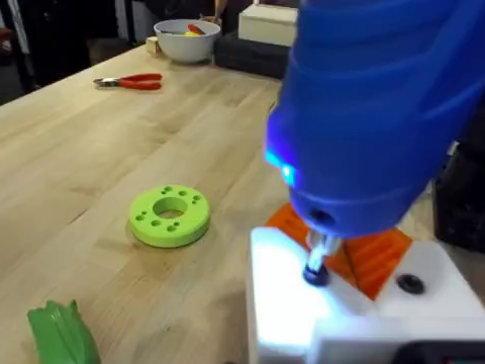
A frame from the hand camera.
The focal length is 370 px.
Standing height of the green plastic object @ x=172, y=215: 2 cm
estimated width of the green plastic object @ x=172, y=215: 9 cm
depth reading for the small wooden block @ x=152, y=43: 91 cm
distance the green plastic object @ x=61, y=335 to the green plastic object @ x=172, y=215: 18 cm
